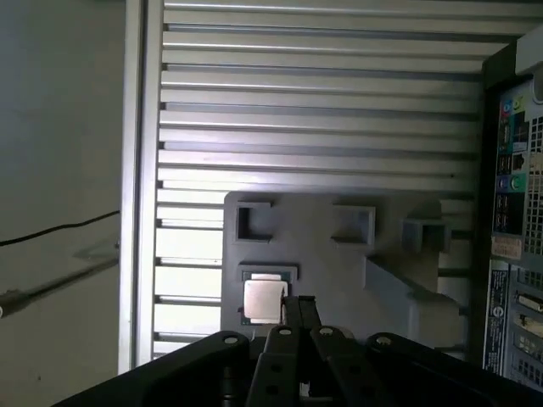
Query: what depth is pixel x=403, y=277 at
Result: 0.253 m.
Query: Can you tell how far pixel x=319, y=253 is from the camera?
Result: 0.335 m.
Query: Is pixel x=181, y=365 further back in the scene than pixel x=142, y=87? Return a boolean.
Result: False
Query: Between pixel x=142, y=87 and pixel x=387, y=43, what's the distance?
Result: 0.253 m.
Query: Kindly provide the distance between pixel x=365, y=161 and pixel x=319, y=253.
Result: 0.103 m.
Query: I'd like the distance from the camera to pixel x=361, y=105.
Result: 0.336 m.
